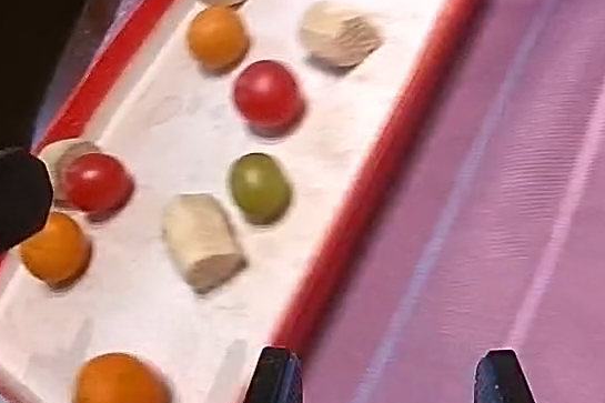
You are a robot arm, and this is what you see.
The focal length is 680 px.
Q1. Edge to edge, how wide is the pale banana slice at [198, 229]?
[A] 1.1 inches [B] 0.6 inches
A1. A

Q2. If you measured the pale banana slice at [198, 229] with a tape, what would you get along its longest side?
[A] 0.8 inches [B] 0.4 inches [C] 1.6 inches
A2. C

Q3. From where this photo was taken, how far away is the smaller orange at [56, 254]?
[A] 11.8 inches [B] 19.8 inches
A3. A

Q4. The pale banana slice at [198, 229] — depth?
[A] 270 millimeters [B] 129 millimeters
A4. A

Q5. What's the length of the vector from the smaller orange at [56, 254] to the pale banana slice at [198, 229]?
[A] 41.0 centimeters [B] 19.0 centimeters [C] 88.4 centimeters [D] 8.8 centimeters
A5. D

